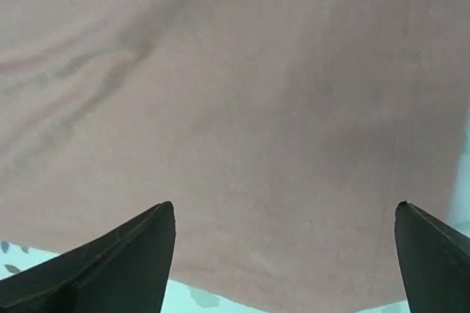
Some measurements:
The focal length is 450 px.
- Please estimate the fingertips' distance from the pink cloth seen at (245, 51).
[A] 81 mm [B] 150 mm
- A
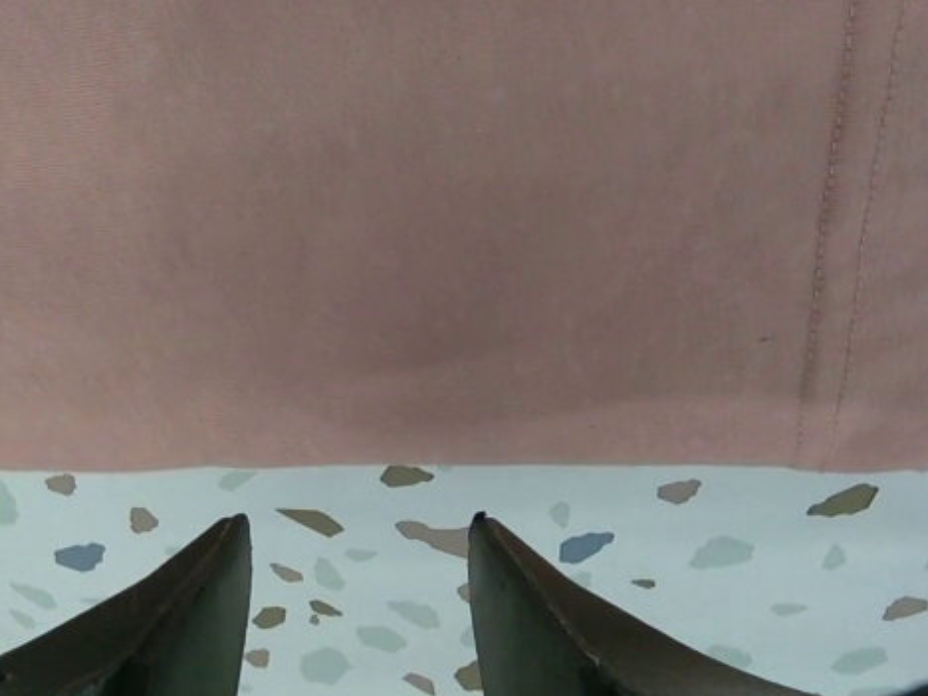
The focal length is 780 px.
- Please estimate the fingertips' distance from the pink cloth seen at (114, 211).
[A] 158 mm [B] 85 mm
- B
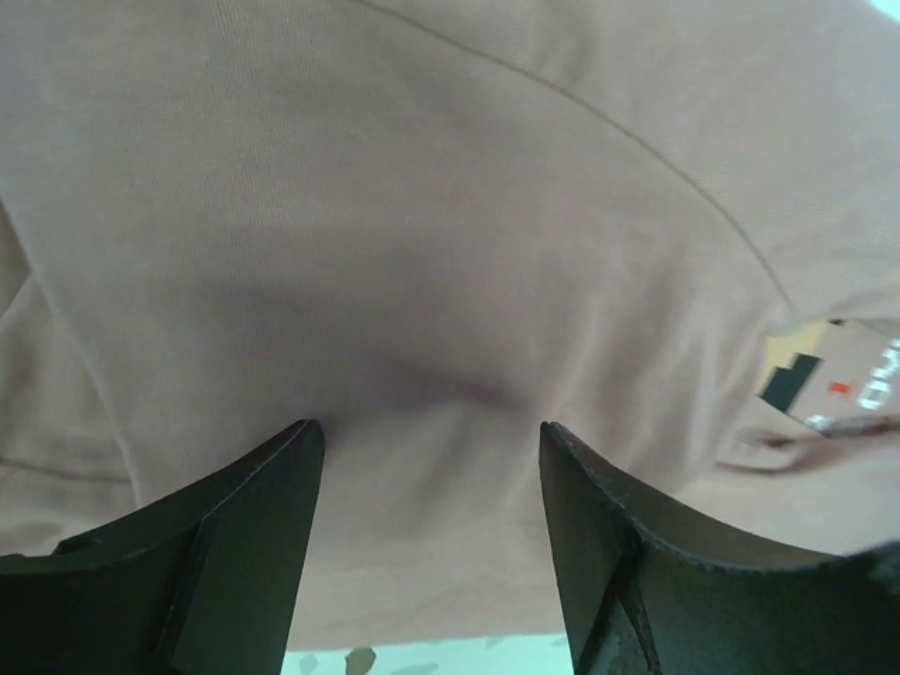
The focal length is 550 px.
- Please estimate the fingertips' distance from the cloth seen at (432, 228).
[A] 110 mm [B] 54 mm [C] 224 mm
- B
